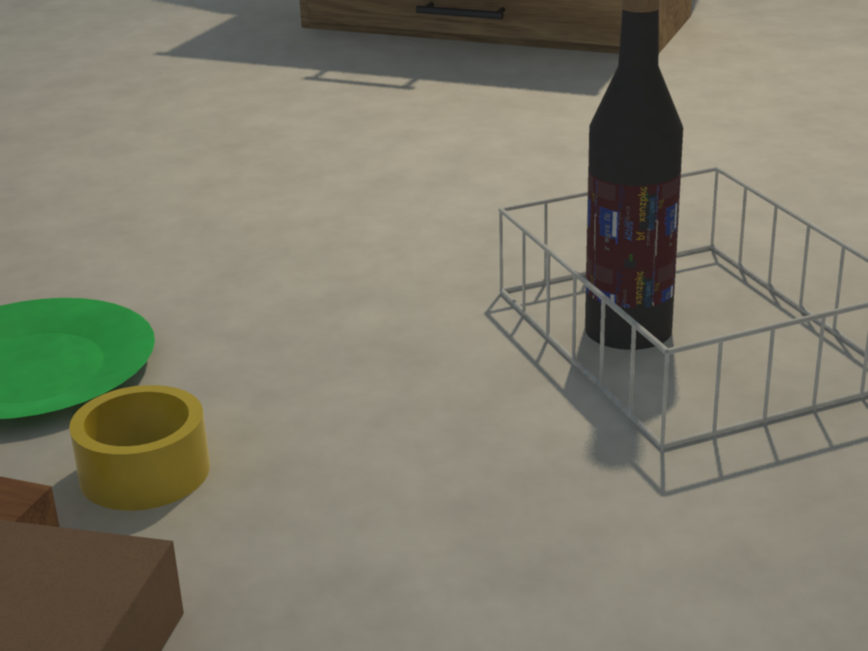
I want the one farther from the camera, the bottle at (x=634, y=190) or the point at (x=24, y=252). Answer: The point at (x=24, y=252)
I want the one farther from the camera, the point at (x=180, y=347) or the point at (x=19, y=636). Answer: The point at (x=180, y=347)
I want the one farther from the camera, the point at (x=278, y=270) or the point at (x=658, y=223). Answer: The point at (x=278, y=270)
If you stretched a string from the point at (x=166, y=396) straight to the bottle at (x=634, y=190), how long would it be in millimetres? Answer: 402 mm
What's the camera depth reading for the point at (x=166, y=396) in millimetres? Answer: 1039 mm
